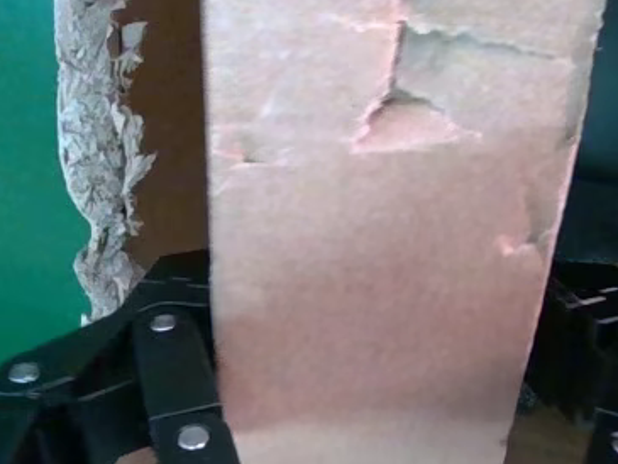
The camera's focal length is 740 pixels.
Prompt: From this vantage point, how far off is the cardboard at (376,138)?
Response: 10.8 centimetres

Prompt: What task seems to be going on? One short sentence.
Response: A gripper seems to be grasping or handling a worn piece of cardboard.

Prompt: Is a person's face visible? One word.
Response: No

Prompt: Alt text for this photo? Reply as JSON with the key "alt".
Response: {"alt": "Close-up of a torn, creased piece of brown cardboard between black gripper fingers, with a green surface at the left"}

